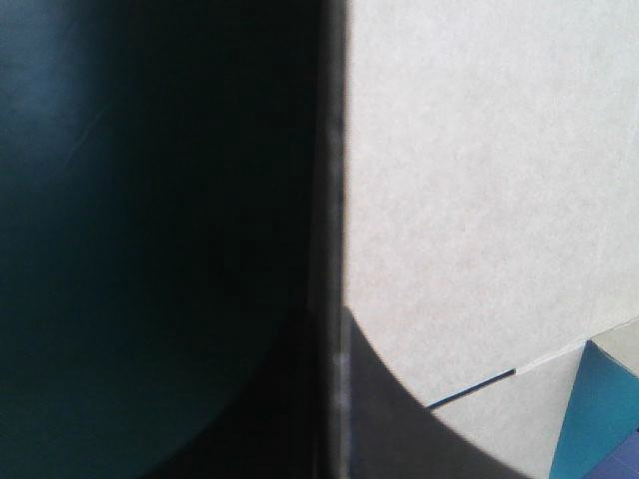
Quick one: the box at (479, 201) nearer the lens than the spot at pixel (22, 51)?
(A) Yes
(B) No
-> B
